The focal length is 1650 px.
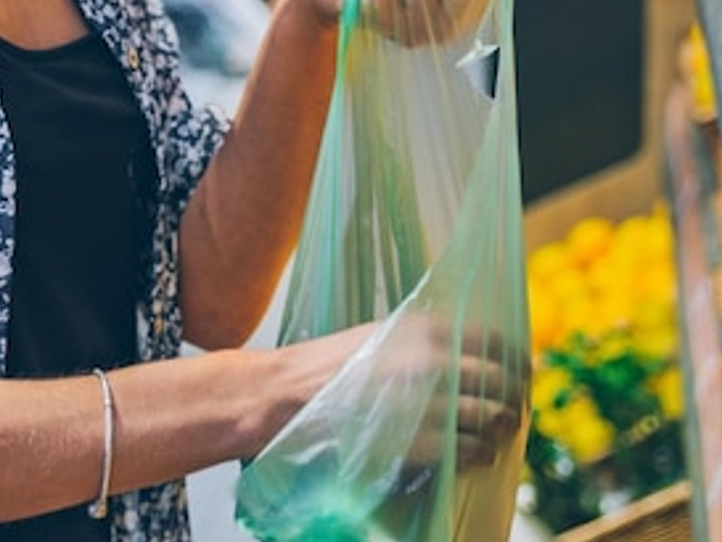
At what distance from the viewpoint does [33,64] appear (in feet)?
4.59

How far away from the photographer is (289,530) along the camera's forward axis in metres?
1.34

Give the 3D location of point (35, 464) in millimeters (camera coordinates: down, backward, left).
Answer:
(136, -1187, 228)

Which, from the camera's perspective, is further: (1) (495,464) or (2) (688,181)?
(2) (688,181)

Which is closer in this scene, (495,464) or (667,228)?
(495,464)

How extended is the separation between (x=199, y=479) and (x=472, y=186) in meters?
2.74

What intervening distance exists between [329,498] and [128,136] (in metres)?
0.38

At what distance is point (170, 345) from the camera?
161 cm

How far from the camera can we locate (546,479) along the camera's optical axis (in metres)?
2.89

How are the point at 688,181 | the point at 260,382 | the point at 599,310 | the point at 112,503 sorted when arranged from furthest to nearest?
1. the point at 599,310
2. the point at 688,181
3. the point at 112,503
4. the point at 260,382

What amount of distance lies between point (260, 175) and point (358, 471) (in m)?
0.41

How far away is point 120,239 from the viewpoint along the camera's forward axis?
1.50 meters

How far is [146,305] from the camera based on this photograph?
5.13 ft

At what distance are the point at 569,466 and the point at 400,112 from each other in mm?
1566

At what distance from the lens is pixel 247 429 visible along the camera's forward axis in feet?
4.14

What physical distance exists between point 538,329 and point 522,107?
958 millimetres

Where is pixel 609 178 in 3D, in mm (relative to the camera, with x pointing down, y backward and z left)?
(-226, -3989, -605)

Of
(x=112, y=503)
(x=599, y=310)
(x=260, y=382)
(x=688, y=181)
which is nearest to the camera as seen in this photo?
(x=260, y=382)

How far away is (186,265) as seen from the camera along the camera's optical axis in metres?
1.66

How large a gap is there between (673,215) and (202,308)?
155 centimetres

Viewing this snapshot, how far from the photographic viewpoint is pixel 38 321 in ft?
4.66

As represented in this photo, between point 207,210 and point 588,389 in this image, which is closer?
point 207,210

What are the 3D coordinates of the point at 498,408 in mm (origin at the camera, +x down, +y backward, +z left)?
(115, -1381, -115)
